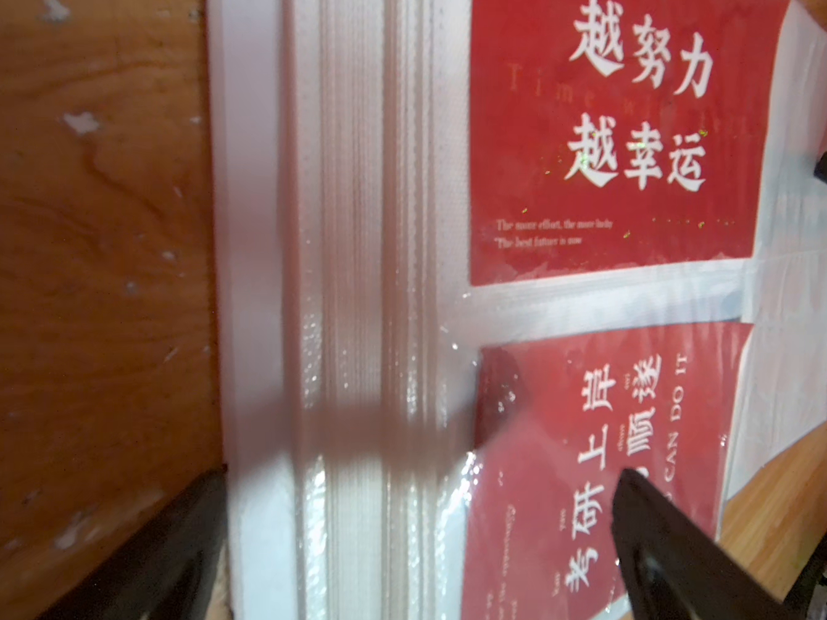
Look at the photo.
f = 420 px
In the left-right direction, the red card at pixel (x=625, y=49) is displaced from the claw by 6 centimeters to the right.
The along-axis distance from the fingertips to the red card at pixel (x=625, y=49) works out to 7 centimeters.
